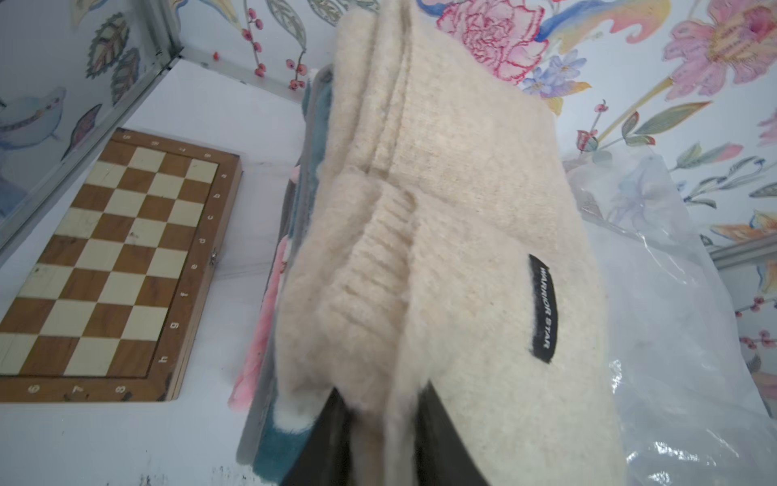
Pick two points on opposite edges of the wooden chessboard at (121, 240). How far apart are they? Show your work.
Real size ≈ 23.7 cm
Opposite edges: (76, 401), (152, 136)
Apparent size = √((152 - 76)² + (401 - 136)²) = 276 px
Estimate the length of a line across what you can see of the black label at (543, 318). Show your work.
Real size ≈ 5.4 cm
Opposite edges: (542, 262), (545, 362)
Apparent size = √((545 - 542)² + (362 - 262)²) = 100 px
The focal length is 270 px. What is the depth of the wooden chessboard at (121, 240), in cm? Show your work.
Depth = focal length · real size / apparent size = 270 · 23.7 / 276 = 23.2 cm
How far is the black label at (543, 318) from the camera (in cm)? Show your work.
Depth = focal length · real size / apparent size = 270 · 5.4 / 100 = 14.6 cm
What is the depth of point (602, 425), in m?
0.150
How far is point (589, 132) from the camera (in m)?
0.461
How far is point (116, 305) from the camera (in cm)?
23.0
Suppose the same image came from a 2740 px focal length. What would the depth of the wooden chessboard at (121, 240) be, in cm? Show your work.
Depth = focal length · real size / apparent size = 2740 · 23.7 / 276 = 235.3 cm
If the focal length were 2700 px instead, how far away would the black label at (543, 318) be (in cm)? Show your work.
Depth = focal length · real size / apparent size = 2700 · 5.4 / 100 = 145.8 cm
